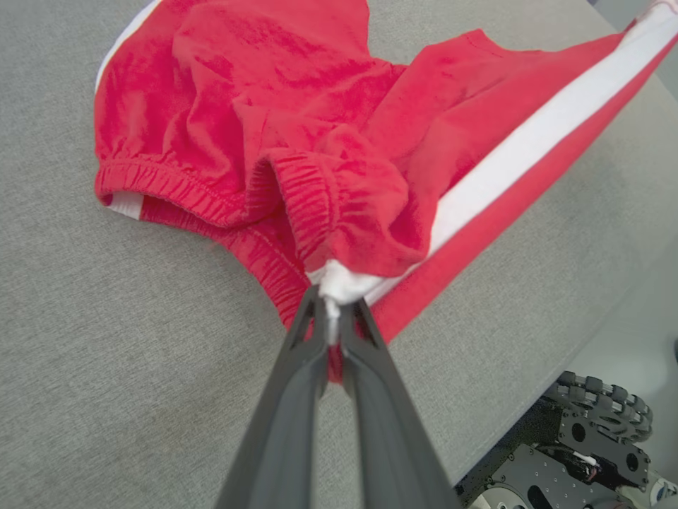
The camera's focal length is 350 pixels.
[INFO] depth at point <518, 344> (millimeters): 256
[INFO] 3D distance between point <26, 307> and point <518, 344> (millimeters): 305
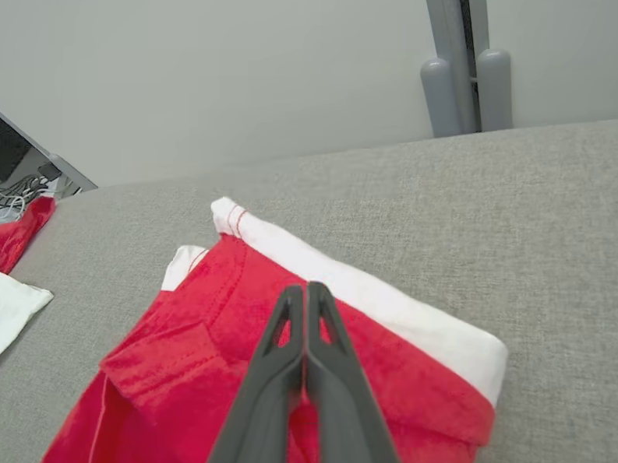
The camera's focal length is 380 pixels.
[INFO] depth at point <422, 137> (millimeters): 639
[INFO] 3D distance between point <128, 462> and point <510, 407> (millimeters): 143
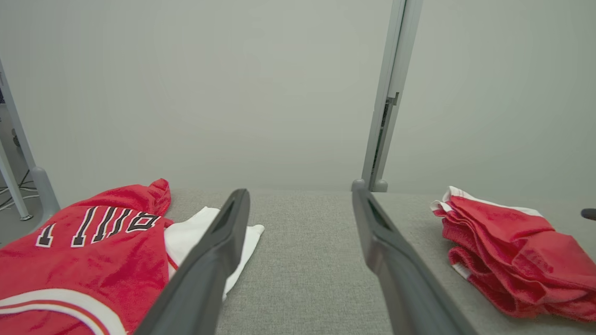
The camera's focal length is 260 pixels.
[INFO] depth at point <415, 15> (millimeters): 628
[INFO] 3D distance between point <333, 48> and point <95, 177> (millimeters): 766
